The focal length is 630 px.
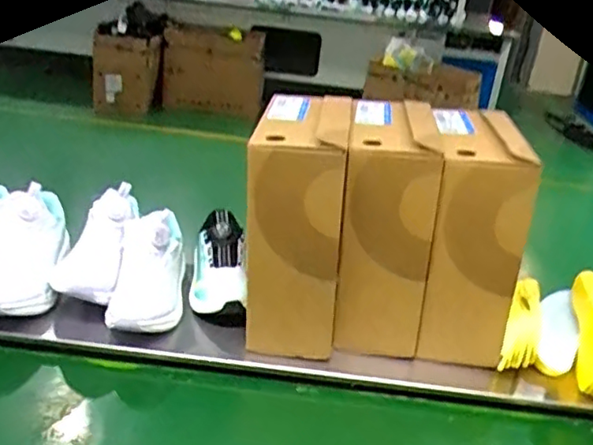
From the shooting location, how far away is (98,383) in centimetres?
79.0

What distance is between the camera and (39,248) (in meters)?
0.872

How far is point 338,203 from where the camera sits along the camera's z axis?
0.781m

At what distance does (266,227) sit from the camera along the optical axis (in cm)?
77.3

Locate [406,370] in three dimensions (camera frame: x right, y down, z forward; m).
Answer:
(0.153, 0.205, 0.875)

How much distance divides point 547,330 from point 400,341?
268 mm

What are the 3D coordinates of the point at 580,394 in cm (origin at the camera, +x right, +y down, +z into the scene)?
(39.0, 23.5, 86.6)

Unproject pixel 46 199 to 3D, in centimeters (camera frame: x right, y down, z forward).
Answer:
(-35.7, -3.3, 90.3)

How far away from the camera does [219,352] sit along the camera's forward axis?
34.49 inches

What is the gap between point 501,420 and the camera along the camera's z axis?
2.756 ft

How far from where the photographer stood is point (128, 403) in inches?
30.38

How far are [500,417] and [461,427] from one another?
0.067 meters

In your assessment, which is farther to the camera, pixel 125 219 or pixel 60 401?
pixel 125 219

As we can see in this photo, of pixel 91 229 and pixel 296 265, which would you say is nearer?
pixel 296 265

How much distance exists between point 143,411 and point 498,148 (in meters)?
0.557

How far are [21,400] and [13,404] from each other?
0.011 meters

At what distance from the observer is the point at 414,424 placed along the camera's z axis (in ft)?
2.647

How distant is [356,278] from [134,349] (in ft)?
1.009

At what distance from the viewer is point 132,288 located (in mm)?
844

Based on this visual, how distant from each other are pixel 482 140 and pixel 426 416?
1.224 feet

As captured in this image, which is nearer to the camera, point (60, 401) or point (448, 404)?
point (60, 401)
